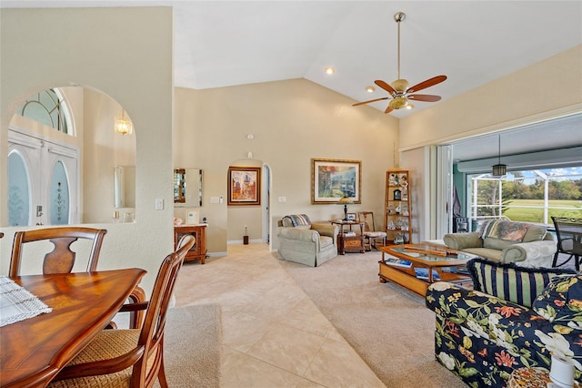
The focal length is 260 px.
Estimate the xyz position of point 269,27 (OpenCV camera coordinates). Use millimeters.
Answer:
(-294, -2280, 3629)

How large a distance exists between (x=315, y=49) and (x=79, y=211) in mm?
4815

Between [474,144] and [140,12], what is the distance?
6921mm

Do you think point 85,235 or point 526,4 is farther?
point 526,4

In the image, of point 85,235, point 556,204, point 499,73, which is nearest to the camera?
point 85,235

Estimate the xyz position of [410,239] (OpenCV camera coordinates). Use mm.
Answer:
(2667, 1024, 5891)

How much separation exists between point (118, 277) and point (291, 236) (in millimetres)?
3516

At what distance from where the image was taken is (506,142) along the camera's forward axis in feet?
19.6

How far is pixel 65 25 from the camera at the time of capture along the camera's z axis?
2791 millimetres

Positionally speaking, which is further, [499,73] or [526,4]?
[499,73]

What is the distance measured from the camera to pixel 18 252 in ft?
5.74

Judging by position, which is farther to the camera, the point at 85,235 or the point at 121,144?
the point at 121,144

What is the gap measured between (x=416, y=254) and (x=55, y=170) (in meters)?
5.23

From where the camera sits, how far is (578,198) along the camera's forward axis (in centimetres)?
671

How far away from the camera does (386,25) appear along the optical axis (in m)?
3.76

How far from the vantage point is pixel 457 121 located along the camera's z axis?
4.88 meters

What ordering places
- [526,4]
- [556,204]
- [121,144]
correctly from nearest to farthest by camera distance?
1. [526,4]
2. [121,144]
3. [556,204]

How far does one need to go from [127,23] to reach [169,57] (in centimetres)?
56

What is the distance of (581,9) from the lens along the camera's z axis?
2775mm

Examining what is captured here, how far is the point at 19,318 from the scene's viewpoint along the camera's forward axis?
1.04 meters

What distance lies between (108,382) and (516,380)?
1.73m

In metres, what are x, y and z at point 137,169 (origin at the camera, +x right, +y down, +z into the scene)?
(-1.66, -0.26, 2.86)

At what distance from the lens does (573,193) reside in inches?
269
